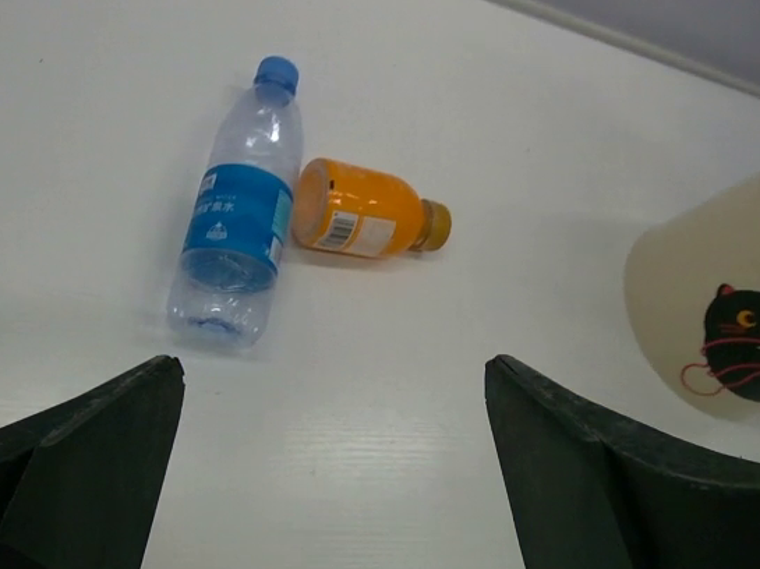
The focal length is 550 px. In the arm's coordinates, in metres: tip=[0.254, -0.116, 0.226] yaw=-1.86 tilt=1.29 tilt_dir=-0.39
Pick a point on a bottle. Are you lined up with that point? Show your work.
Bottle: at (222, 290)
Spot straight below the gripper: (228, 456)
Gap right in the picture ≈ -0.017 m
Gap up in the picture ≈ 0.092 m
Picture right, in the arm's axes = (cos(yaw), sin(yaw)) = (cos(-1.86), sin(-1.86)) = (-0.285, -0.958)
Picture up, in the arm's axes = (-sin(yaw), cos(yaw)) = (0.958, -0.285)
Move = gap right × picture right + gap up × picture up = -0.017 × (-0.285, -0.958) + 0.092 × (0.958, -0.285) = (0.093, -0.010) m
Goal = tip + move = (0.254, -0.116) + (0.093, -0.010) = (0.347, -0.126) m
Distance to move = √(0.093² + (-0.010)²) = 0.094 m
Lined up (within 0.02 m)? 0.094 ≥ 0.02, so no
